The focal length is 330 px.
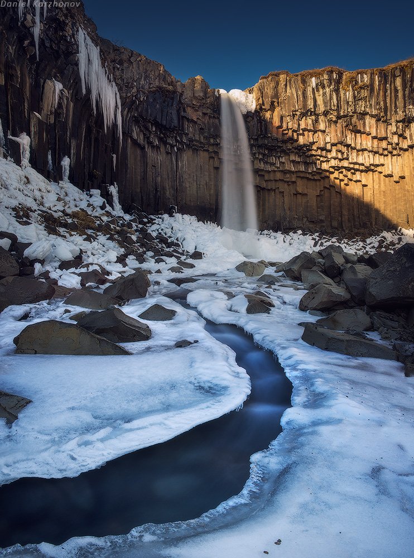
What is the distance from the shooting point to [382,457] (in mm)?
2268

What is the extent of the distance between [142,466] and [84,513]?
47 cm

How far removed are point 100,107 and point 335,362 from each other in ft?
54.6

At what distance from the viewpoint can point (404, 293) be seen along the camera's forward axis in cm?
536

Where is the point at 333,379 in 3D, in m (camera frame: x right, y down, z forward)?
(1.39, 1.10, 3.60)

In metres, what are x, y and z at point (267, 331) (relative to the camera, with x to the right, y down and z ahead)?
(1.01, 0.88, 5.50)

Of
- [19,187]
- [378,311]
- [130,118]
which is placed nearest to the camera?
[378,311]

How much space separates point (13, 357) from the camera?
4.00 meters

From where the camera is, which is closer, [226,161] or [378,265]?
[378,265]

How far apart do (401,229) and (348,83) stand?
11150 mm

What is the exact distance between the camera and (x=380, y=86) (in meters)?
23.4

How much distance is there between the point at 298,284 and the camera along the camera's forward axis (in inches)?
394

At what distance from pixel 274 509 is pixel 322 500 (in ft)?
0.94

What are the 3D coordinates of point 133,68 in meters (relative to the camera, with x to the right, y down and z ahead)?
(-4.02, -11.54, 18.05)

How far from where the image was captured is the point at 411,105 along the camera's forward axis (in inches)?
918

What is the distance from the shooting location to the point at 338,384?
3.46 metres

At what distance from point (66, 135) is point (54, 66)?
262 cm

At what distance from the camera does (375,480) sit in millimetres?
2047

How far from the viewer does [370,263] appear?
988 centimetres

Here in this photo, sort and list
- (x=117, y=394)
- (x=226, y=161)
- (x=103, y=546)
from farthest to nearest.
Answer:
(x=226, y=161) → (x=117, y=394) → (x=103, y=546)

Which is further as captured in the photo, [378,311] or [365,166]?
[365,166]

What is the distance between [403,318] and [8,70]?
14.5m

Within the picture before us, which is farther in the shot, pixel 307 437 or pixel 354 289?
pixel 354 289
